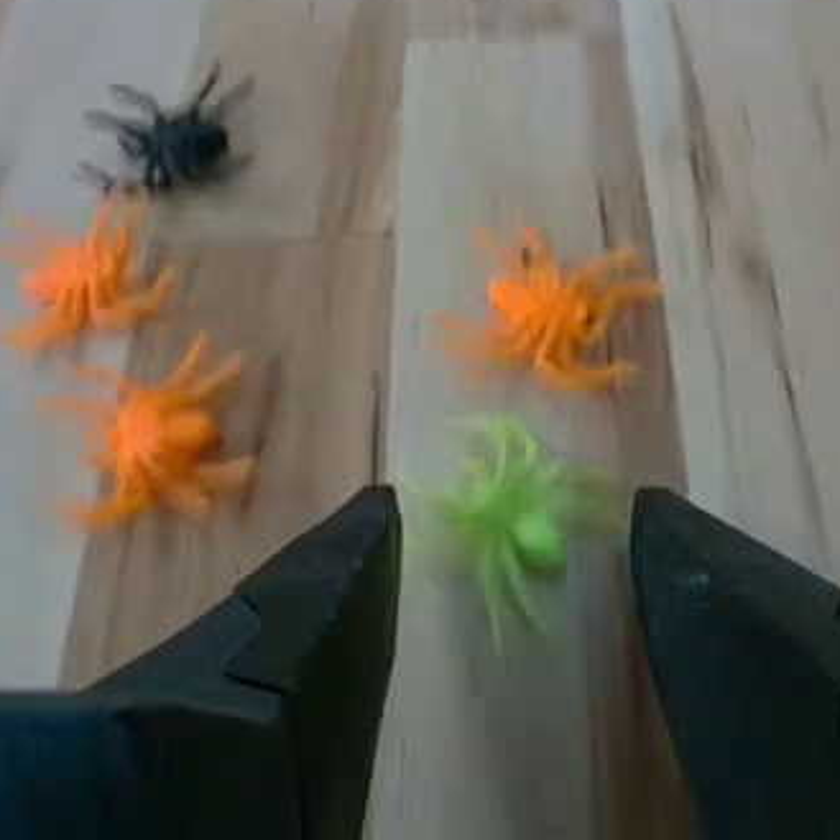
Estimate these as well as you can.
- The light green spider at [506, 514], left or right of the fingertips, and how much?
- Left: 0.2 centimeters.
- Report the distance the light green spider at [506, 514] lies ahead of the fingertips along the gripper's heading.
- 0.9 centimeters.
